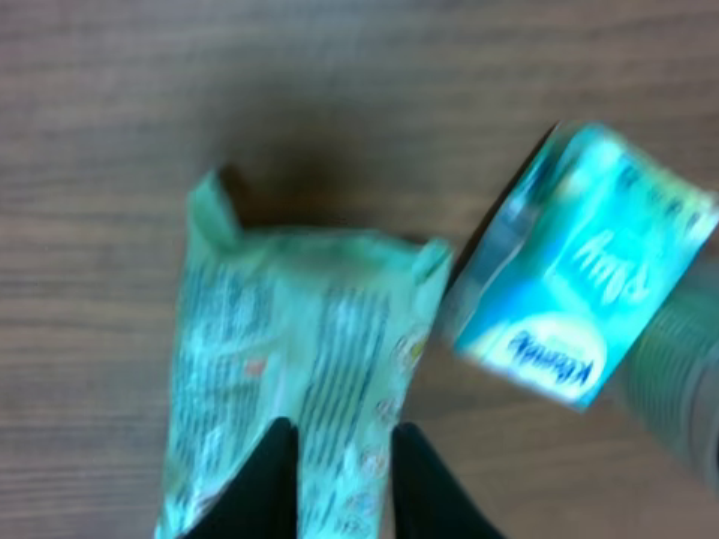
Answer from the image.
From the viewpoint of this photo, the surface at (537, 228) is 13.5 cm away.
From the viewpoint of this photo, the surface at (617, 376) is 15.2 cm away.
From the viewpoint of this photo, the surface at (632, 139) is 15.6 cm away.
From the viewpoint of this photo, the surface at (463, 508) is 6.2 cm away.
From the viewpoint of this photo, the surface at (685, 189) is 13.2 cm away.
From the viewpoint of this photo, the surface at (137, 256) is 14.7 cm away.
